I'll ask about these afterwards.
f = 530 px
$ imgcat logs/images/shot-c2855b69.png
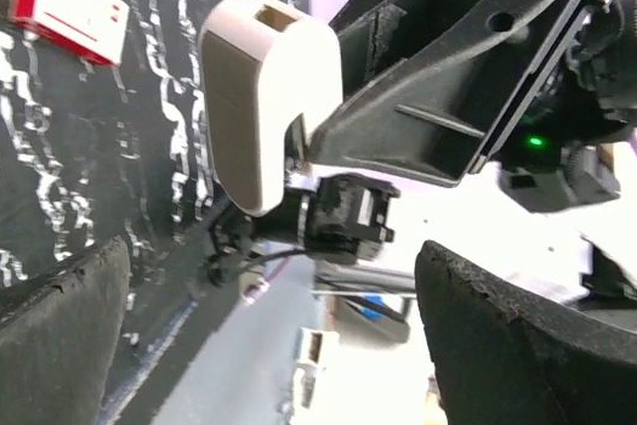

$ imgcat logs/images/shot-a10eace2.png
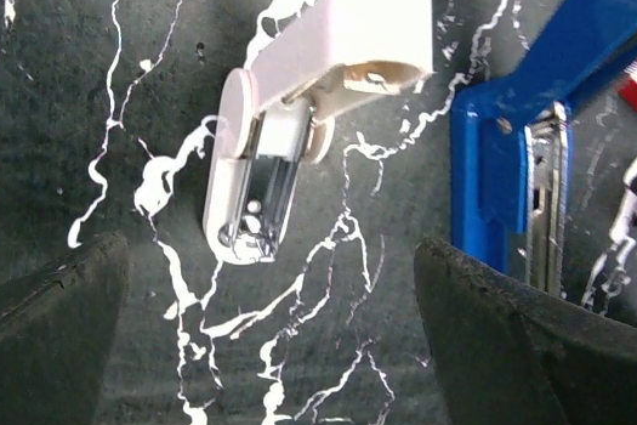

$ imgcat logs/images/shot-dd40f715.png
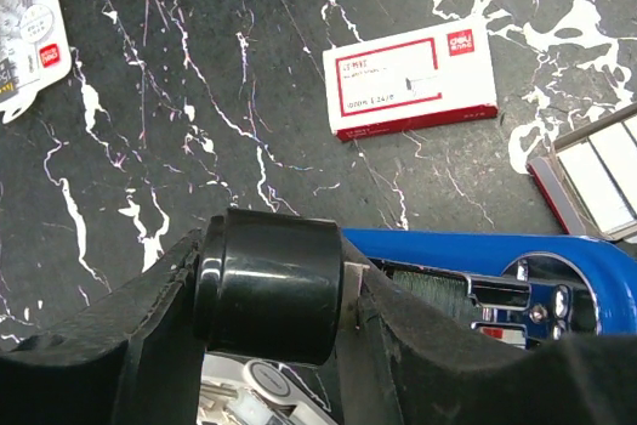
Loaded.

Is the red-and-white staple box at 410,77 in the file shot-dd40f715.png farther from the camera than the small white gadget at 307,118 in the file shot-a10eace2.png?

Yes

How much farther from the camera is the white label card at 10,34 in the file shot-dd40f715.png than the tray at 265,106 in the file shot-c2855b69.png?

0.191 m

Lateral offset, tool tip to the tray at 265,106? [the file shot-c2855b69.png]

Left: 0.001 m

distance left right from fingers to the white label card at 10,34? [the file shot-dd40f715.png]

Left: 0.167 m

